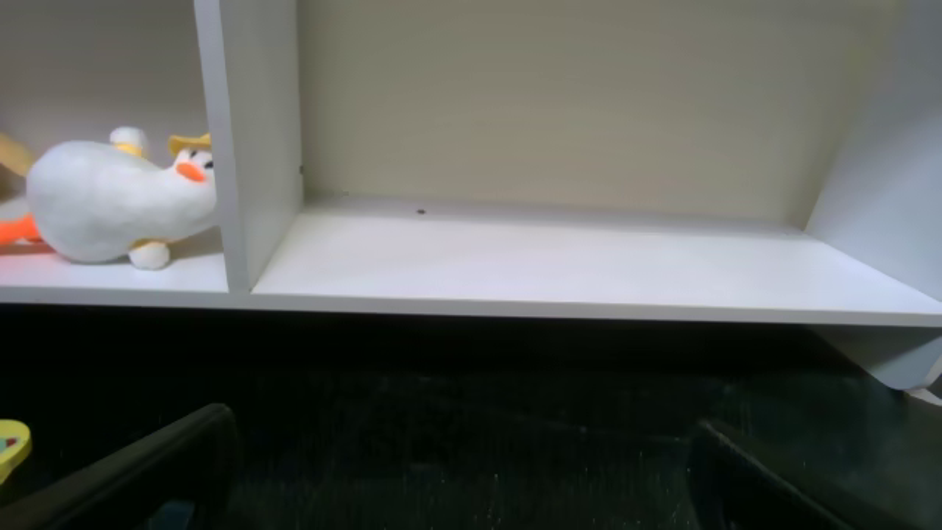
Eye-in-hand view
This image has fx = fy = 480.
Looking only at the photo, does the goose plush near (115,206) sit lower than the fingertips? No.
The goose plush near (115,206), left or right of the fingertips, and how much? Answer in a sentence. Taken left-right from the claw, the goose plush near (115,206) is located 216 millimeters to the left.
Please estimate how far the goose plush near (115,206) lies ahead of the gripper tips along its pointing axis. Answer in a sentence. Looking down the gripper's axis, the fingertips are behind the goose plush near (115,206) by 194 millimeters.
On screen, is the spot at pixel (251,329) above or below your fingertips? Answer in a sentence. In the camera image, the spot at pixel (251,329) is above the fingertips.
